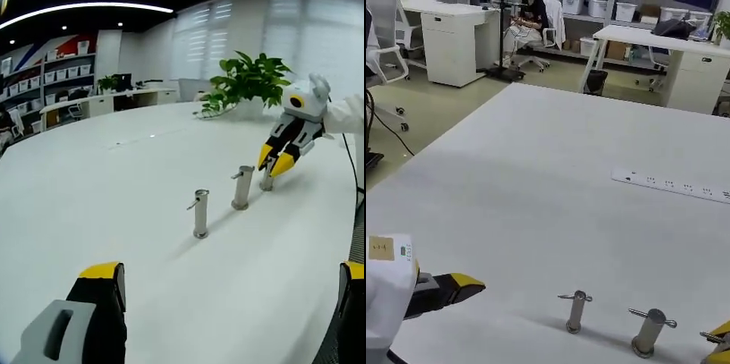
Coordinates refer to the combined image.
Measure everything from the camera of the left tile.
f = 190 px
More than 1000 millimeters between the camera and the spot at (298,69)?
yes
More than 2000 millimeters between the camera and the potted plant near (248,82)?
no
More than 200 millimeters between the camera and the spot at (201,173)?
yes
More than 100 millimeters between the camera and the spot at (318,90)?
yes
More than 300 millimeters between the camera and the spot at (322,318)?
no
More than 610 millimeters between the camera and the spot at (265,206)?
no
